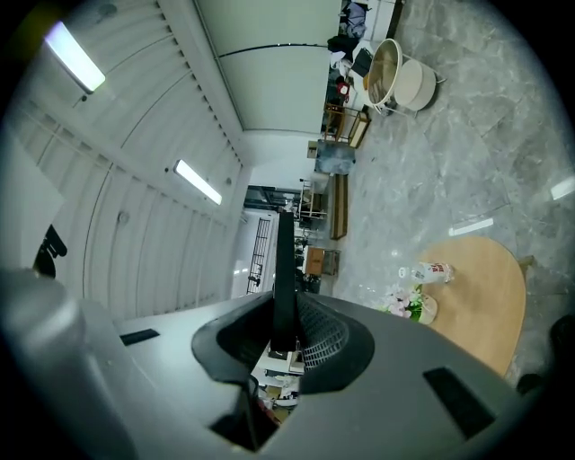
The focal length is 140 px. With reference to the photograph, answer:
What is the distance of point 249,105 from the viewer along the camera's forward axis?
216.2 centimetres

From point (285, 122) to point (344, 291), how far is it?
3636 millimetres

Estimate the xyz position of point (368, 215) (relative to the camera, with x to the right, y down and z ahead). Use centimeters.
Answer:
(116.8, -18.3, 179.1)

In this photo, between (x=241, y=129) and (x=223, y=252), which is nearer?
(x=241, y=129)

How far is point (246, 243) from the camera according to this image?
4.88 m

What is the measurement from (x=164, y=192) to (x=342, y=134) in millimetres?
3326

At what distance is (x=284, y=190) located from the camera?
16.001 ft

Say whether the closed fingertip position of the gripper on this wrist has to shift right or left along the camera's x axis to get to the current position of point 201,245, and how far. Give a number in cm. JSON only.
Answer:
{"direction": "left", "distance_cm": 179.5}

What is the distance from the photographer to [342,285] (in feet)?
7.86

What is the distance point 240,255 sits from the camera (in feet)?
15.84

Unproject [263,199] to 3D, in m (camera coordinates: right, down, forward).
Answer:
(-0.911, -1.077, 4.957)

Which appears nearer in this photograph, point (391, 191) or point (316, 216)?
point (391, 191)

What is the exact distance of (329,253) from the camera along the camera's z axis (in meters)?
3.08

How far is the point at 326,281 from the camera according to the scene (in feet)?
9.95

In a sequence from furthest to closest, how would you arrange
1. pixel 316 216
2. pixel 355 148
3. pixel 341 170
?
pixel 316 216 > pixel 341 170 > pixel 355 148

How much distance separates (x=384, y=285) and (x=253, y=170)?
4364 millimetres

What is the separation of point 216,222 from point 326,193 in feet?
10.58

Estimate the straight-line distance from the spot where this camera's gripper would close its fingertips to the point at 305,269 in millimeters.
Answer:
2909

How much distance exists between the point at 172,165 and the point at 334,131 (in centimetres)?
304.8

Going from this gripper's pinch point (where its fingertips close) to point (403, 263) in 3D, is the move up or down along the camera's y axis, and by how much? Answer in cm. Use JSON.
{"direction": "down", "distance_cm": 26.8}

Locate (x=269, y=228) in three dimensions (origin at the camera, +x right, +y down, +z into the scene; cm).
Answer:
(-65.8, 3.1, 488.7)

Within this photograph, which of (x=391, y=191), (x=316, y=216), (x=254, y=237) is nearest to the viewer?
(x=391, y=191)

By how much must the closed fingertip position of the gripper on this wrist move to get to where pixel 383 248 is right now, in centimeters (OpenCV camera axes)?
(109.0, 18.2, 124.8)

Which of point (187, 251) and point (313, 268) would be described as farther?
point (313, 268)

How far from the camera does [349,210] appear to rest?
2.61m

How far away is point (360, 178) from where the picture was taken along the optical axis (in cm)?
217.4

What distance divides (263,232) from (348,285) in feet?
11.32
